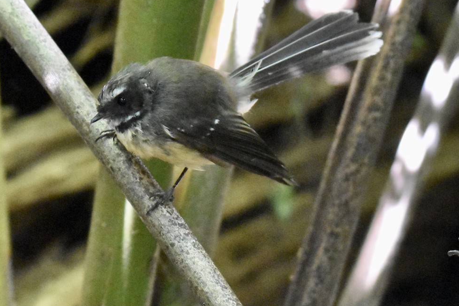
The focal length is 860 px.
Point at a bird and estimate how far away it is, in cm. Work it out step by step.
Location: (219, 98)
Edges: (97, 139), (380, 37)
Apparent size = √((380 - 97)² + (139 - 37)²) = 301 px
True size ≈ 14.5 cm
Distance from the camera = focal length · true size / apparent size = 860 · 14.5 / 301 = 41.4 cm
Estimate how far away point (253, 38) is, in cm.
39.3
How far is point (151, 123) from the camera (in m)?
0.414
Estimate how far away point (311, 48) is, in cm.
42.6
